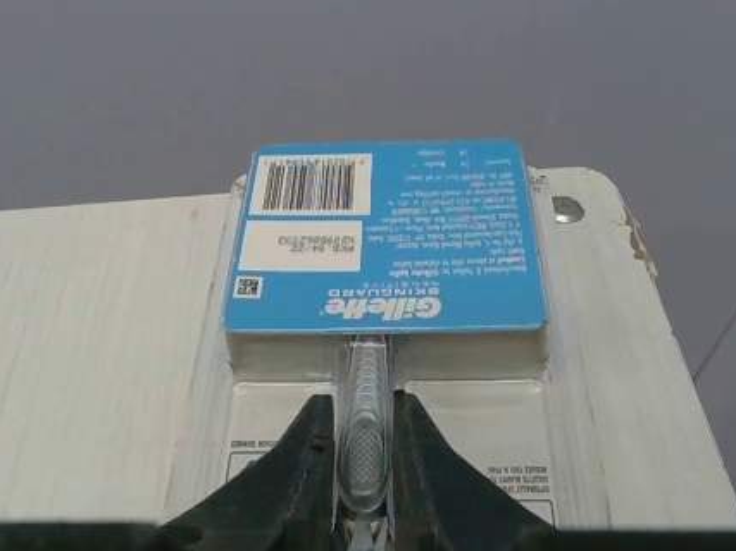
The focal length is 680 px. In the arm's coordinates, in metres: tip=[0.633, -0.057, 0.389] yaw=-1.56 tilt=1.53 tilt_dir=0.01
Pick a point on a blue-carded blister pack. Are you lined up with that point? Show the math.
Blue-carded blister pack: pixel (364, 238)
Going straight down, the gripper lands at: (364, 411)
Offset right in the picture: about 0.000 m
Offset up in the picture: about 0.053 m
Picture right, in the arm's axes = (cos(yaw), sin(yaw)) = (cos(-1.56), sin(-1.56)) = (0.011, -1.000)
Picture up, in the arm's axes = (-sin(yaw), cos(yaw)) = (1.000, 0.011)
Move = offset right * picture right + offset up * picture up = 0.000 * (0.011, -1.000) + 0.053 * (1.000, 0.011) = (0.053, 0.001) m
Target = tip + move = (0.633, -0.057) + (0.053, 0.001) = (0.686, -0.056) m
Length of the move = sqrt(0.053^2 + 0.001^2) = 0.053 m
Lined up (within 0.02 m)? 0.053 >= 0.02, so no
